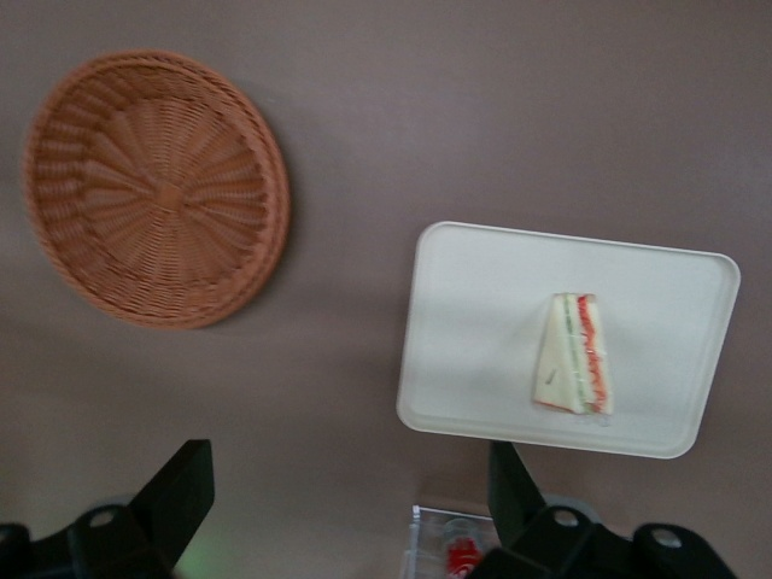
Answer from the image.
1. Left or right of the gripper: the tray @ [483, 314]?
right
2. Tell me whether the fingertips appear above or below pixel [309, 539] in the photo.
above
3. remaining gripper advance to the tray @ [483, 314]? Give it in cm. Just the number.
40.2
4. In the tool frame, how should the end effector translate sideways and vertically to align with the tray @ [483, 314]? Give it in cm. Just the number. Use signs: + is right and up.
[12.8, -3.7]
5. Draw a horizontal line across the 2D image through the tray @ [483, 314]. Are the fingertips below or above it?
below
